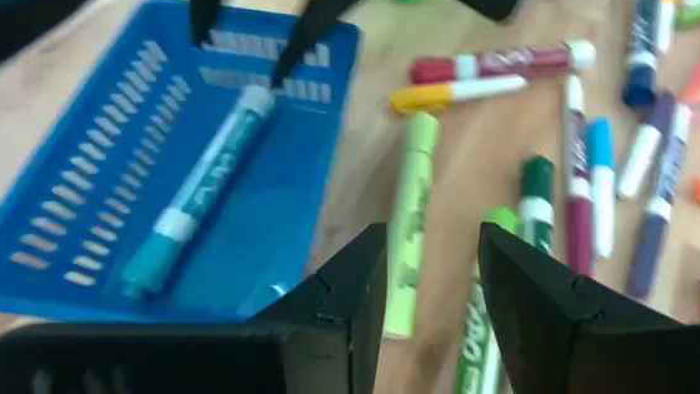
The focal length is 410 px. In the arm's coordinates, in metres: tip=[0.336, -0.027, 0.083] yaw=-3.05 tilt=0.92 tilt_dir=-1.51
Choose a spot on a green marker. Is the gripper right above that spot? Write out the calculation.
Green marker: at (405, 227)
Spot straight below the gripper: (415, 315)
Gap right in the picture ≈ -0.004 m
Gap up in the picture ≈ 0.040 m
Picture right, in the arm's axes = (cos(yaw), sin(yaw)) = (cos(-3.05), sin(-3.05)) = (-0.996, -0.091)
Picture up, in the arm's axes = (-sin(yaw), cos(yaw)) = (0.091, -0.996)
Move = gap right × picture right + gap up × picture up = -0.004 × (-0.996, -0.091) + 0.040 × (0.091, -0.996) = (0.008, -0.039) m
Goal = tip + move = (0.336, -0.027) + (0.008, -0.039) = (0.344, -0.066) m
Length of the move = √(0.008² + (-0.039)²) = 0.040 m
Lined up (within 0.02 m)? 0.040 ≥ 0.02, so no
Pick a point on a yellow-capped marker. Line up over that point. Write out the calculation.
Yellow-capped marker: at (423, 98)
Spot straight below the gripper: (415, 315)
Gap right in the picture ≈ 0.006 m
Gap up in the picture ≈ 0.125 m
Picture right, in the arm's axes = (cos(yaw), sin(yaw)) = (cos(-3.05), sin(-3.05)) = (-0.996, -0.091)
Picture up, in the arm's axes = (-sin(yaw), cos(yaw)) = (0.091, -0.996)
Move = gap right × picture right + gap up × picture up = 0.006 × (-0.996, -0.091) + 0.125 × (0.091, -0.996) = (0.005, -0.125) m
Goal = tip + move = (0.336, -0.027) + (0.005, -0.125) = (0.341, -0.152) m
Length of the move = √(0.005² + (-0.125)²) = 0.125 m
Already lined up (within 0.02 m)? 0.125 ≥ 0.02, so no
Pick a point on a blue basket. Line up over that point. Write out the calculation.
Blue basket: at (109, 168)
Spot straight below the gripper: (415, 315)
Gap right in the picture ≈ -0.144 m
Gap up in the picture ≈ 0.059 m
Picture right, in the arm's axes = (cos(yaw), sin(yaw)) = (cos(-3.05), sin(-3.05)) = (-0.996, -0.091)
Picture up, in the arm's axes = (-sin(yaw), cos(yaw)) = (0.091, -0.996)
Move = gap right × picture right + gap up × picture up = -0.144 × (-0.996, -0.091) + 0.059 × (0.091, -0.996) = (0.149, -0.046) m
Goal = tip + move = (0.336, -0.027) + (0.149, -0.046) = (0.485, -0.073) m
Length of the move = √(0.149² + (-0.046)²) = 0.156 m
Already lined up (within 0.02 m)? 0.156 ≥ 0.02, so no
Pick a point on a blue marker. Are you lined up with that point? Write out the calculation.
Blue marker: at (641, 58)
Spot straight below the gripper: (415, 315)
Gap right in the picture ≈ 0.150 m
Gap up in the picture ≈ 0.162 m
Picture right, in the arm's axes = (cos(yaw), sin(yaw)) = (cos(-3.05), sin(-3.05)) = (-0.996, -0.091)
Picture up, in the arm's axes = (-sin(yaw), cos(yaw)) = (0.091, -0.996)
Move = gap right × picture right + gap up × picture up = 0.150 × (-0.996, -0.091) + 0.162 × (0.091, -0.996) = (-0.135, -0.175) m
Goal = tip + move = (0.336, -0.027) + (-0.135, -0.175) = (0.201, -0.202) m
Length of the move = √((-0.135)² + (-0.175)²) = 0.221 m
Lined up (within 0.02 m)? 0.221 ≥ 0.02, so no
